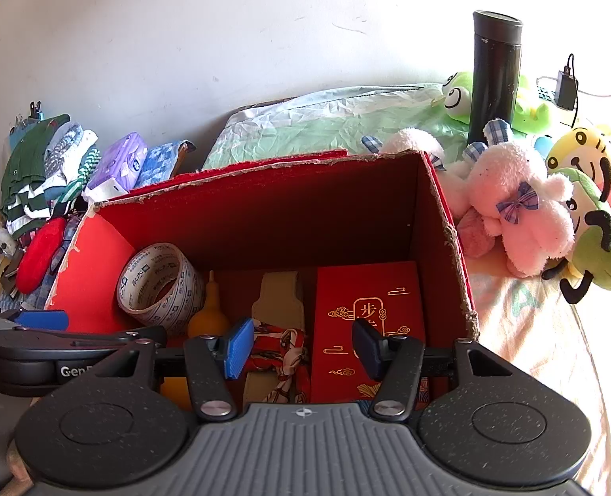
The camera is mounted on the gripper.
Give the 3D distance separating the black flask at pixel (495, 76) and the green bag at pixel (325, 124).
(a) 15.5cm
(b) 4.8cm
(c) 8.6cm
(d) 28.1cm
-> (d)
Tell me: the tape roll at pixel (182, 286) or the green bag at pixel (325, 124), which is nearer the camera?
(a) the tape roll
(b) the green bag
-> (a)
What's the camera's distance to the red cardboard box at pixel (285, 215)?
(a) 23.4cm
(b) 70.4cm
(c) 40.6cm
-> (a)
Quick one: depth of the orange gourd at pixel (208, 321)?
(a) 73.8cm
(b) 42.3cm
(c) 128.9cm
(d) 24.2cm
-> (d)
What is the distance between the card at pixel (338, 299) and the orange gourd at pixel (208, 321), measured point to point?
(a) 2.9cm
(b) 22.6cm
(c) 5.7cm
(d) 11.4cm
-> (d)
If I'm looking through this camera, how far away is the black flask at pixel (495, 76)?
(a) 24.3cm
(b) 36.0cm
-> (a)
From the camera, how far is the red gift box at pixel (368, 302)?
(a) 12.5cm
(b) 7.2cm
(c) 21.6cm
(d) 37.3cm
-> (c)
